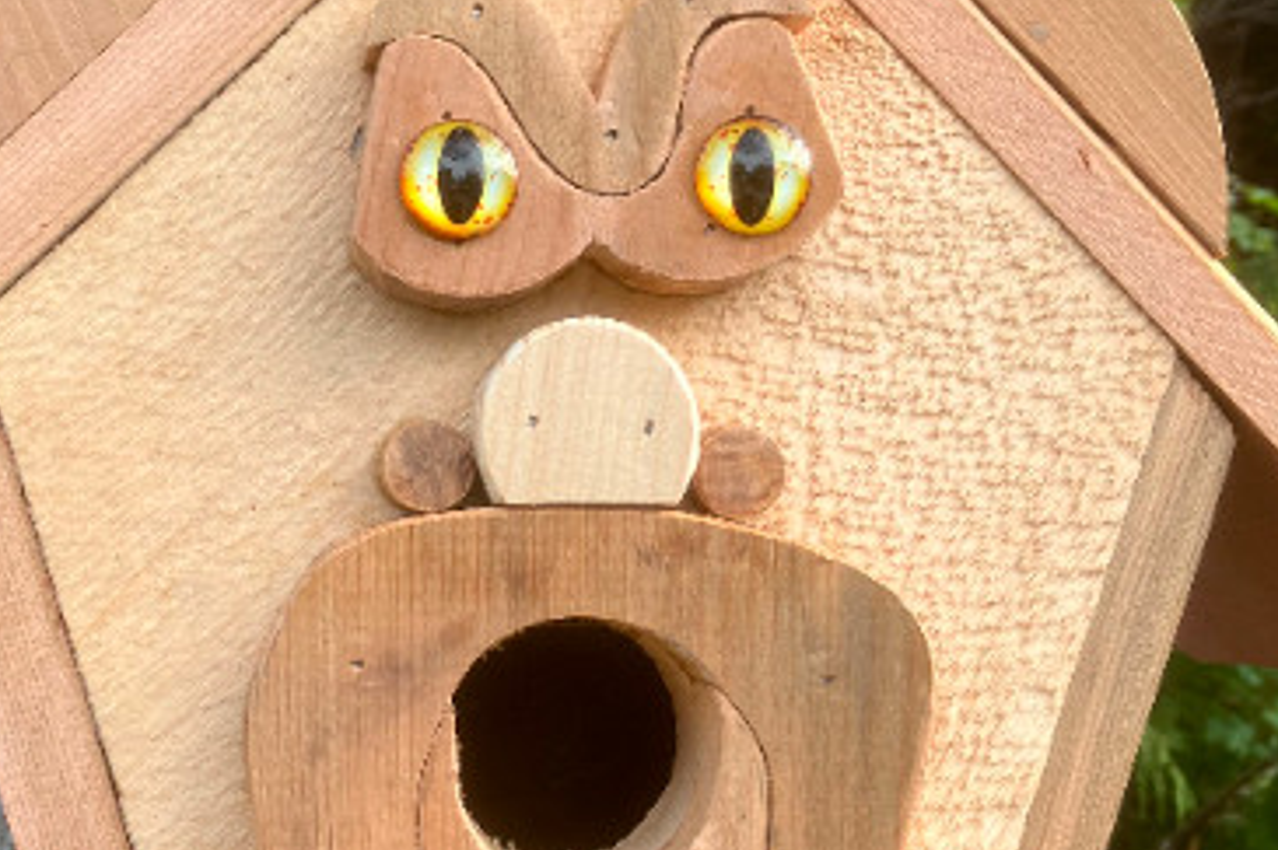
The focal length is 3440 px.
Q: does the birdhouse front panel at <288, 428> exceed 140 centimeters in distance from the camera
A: no
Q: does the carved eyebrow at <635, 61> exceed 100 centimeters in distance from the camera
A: no
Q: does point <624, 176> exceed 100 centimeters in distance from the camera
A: no
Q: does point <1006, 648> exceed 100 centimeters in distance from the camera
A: no
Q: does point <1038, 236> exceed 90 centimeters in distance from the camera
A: no
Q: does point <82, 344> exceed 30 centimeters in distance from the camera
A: yes
